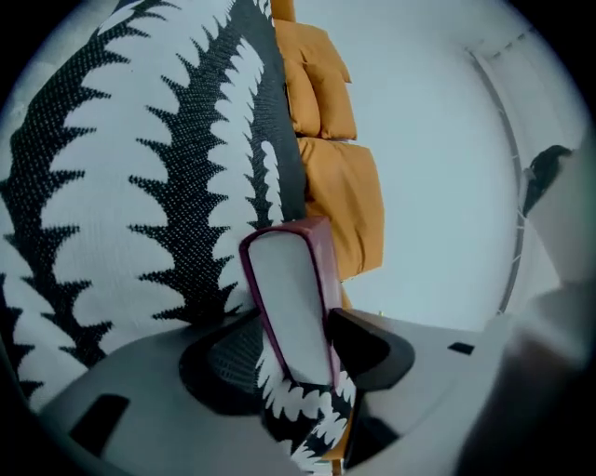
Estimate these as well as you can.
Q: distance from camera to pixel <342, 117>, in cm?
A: 46.0 centimeters
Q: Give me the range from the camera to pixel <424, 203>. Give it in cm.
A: 62.1 centimeters
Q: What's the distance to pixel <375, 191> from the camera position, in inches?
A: 20.0 inches
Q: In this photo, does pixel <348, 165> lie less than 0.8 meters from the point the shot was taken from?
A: yes
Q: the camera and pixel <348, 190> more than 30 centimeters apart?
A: yes
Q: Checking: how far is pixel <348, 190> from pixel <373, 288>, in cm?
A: 59.3 centimeters
